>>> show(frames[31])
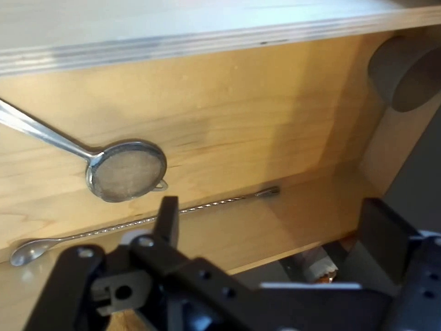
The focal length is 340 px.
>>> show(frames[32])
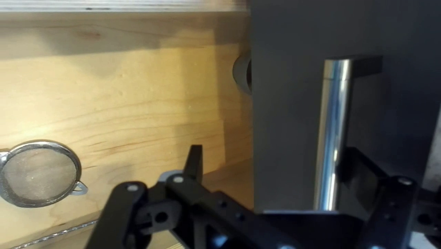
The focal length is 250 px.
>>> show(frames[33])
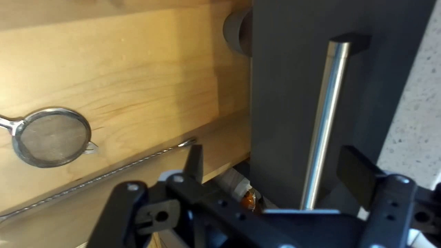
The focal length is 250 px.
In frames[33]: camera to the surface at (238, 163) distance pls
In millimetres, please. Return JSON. {"result_mm": 399}
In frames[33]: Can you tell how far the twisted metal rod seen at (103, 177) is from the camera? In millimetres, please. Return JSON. {"result_mm": 354}
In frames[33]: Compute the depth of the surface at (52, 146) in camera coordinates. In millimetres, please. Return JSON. {"result_mm": 297}
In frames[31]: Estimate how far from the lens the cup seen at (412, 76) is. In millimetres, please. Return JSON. {"result_mm": 315}
